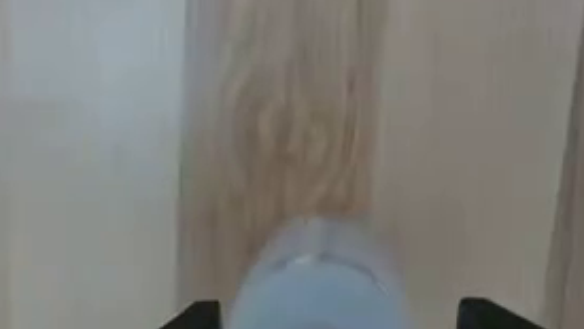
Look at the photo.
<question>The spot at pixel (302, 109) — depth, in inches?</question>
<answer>6.5 inches.</answer>
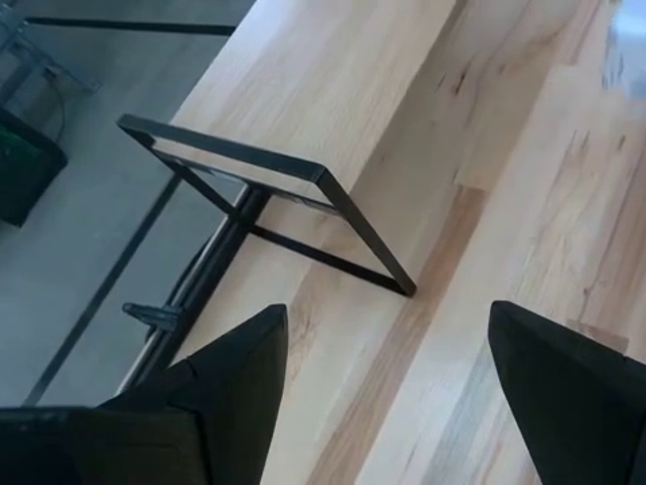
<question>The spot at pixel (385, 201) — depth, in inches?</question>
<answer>16.5 inches.</answer>
